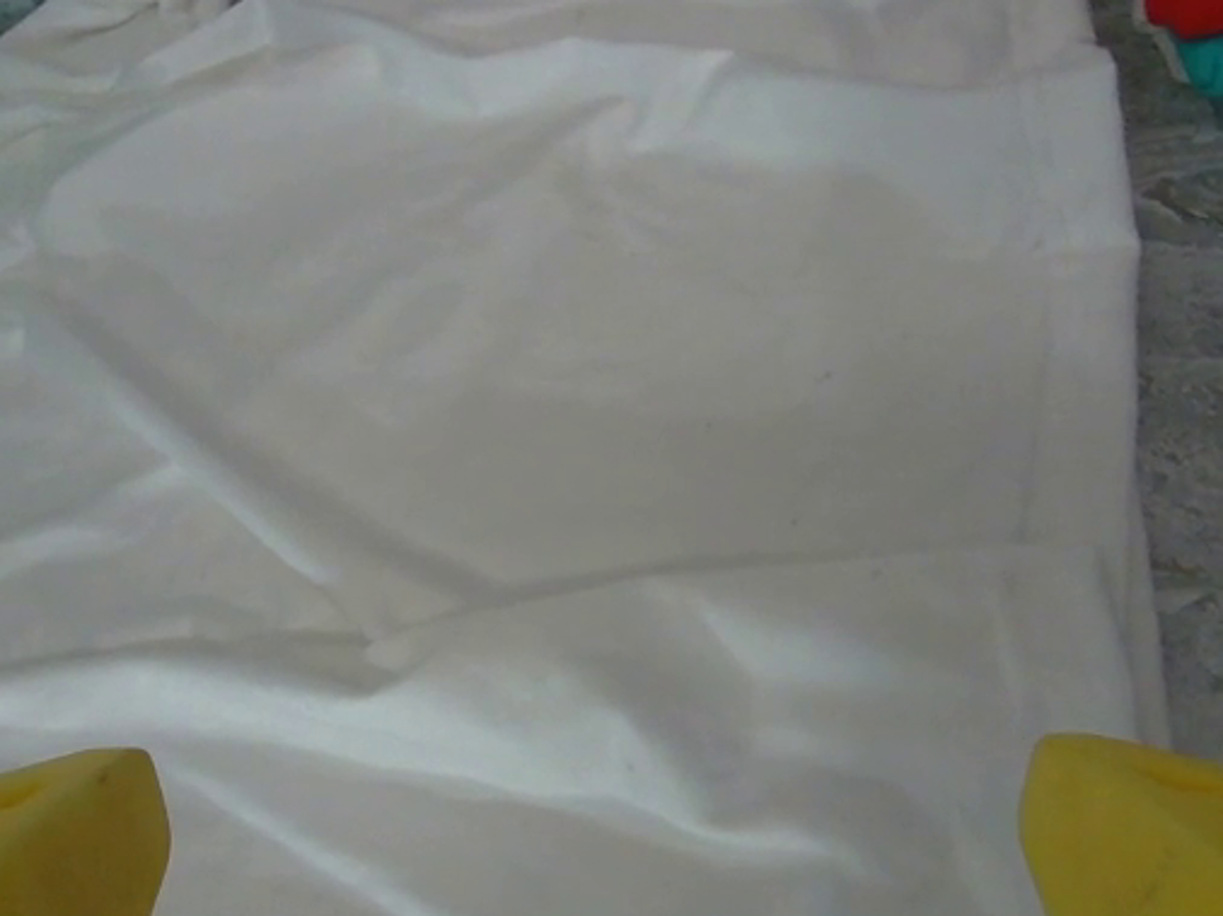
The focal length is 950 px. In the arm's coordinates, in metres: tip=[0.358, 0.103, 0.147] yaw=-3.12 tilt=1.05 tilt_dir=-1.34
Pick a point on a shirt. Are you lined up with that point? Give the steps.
Shirt: at (532, 407)
Going straight down, the gripper lands at: (807, 914)
Gap right in the image ≈ -0.061 m
Gap up in the image ≈ 0.139 m
Image right, in the arm's axes = (cos(yaw), sin(yaw)) = (cos(-3.12), sin(-3.12)) = (-1.000, -0.022)
Image up, in the arm's axes = (-sin(yaw), cos(yaw)) = (0.022, -1.000)
Move = gap right × image right + gap up × image up = -0.061 × (-1.000, -0.022) + 0.139 × (0.022, -1.000) = (0.064, -0.138) m
Target = tip + move = (0.358, 0.103) + (0.064, -0.138) = (0.422, -0.035) m
Distance to move = √(0.064² + (-0.138)²) = 0.152 m
Lined up (within 0.02 m)? 0.152 ≥ 0.02, so no
